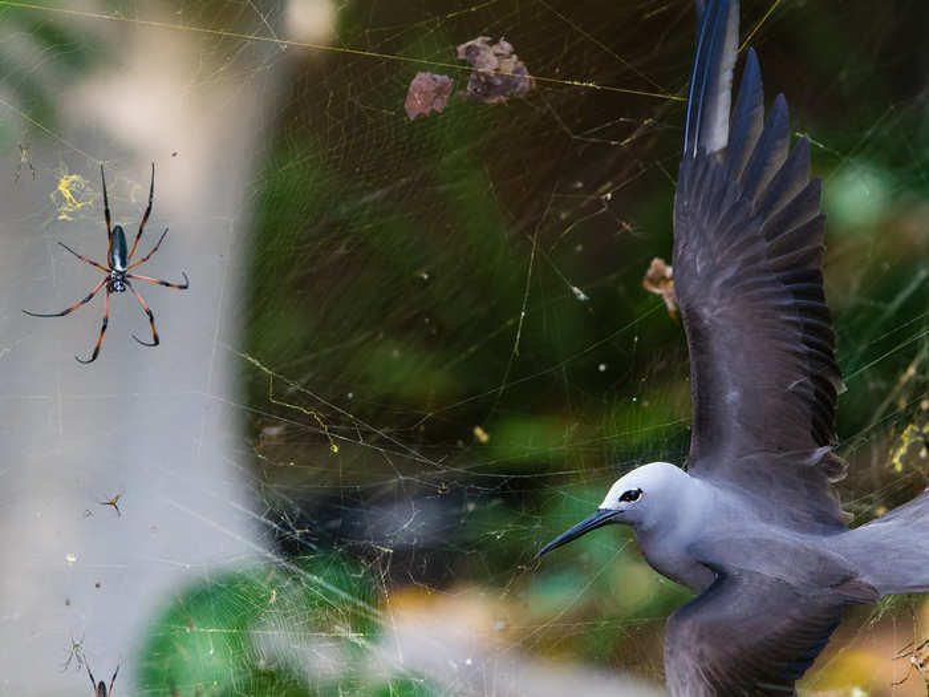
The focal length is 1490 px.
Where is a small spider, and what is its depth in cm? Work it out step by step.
Position in the image: (118, 271)
Opposite edges: (92, 361), (153, 162)
Size in the image = √((153 - 92)² + (361 - 162)²) = 208 px
Actual size ≈ 9.1 cm
Depth = focal length · actual size / size in the image = 1490 · 9.1 / 208 = 65.2 cm
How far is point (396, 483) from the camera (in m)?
0.695
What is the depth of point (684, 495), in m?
0.622
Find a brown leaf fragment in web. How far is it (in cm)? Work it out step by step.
Position in the image: (494, 71)
Opposite edges: (465, 43), (520, 96)
Size in the image = √((520 - 465)² + (96 - 43)²) = 76 px
Actual size ≈ 3.6 cm
Depth = focal length · actual size / size in the image = 1490 · 3.6 / 76 = 70.6 cm
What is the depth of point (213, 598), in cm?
67.7
